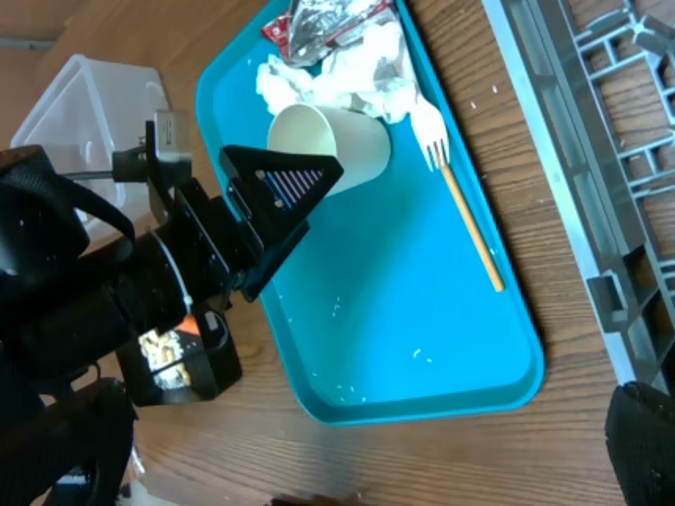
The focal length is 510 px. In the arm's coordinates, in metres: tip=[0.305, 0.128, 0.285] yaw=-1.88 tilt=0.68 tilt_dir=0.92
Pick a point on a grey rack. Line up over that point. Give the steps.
Grey rack: pixel (598, 170)
Going straight down, the gripper lands at: (650, 200)
Offset right in the picture ≈ -0.022 m
Offset up in the picture ≈ 0.021 m
Picture right, in the arm's axes = (cos(yaw), sin(yaw)) = (cos(-1.88), sin(-1.88)) = (-0.304, -0.953)
Picture up, in the arm's axes = (-sin(yaw), cos(yaw)) = (0.953, -0.304)
Move = offset right × picture right + offset up × picture up = -0.022 × (-0.304, -0.953) + 0.021 × (0.953, -0.304) = (0.027, 0.015) m
Goal = tip + move = (0.305, 0.128) + (0.027, 0.015) = (0.332, 0.143) m
Distance to move = √(0.027² + 0.015²) = 0.031 m
Lined up before the move (within 0.02 m)? 0.031 ≥ 0.02, so no
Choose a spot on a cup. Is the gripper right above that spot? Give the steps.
Cup: pixel (313, 129)
Going straight down, the gripper lands at: (650, 200)
Offset right in the picture ≈ -0.234 m
Offset up in the picture ≈ 0.039 m
Picture right, in the arm's axes = (cos(yaw), sin(yaw)) = (cos(-1.88), sin(-1.88)) = (-0.304, -0.953)
Picture up, in the arm's axes = (-sin(yaw), cos(yaw)) = (0.953, -0.304)
Move = offset right × picture right + offset up × picture up = -0.234 × (-0.304, -0.953) + 0.039 × (0.953, -0.304) = (0.108, 0.211) m
Goal = tip + move = (0.305, 0.128) + (0.108, 0.211) = (0.413, 0.339) m
Distance to move = √(0.108² + 0.211²) = 0.237 m
Lined up (within 0.02 m)? 0.237 ≥ 0.02, so no
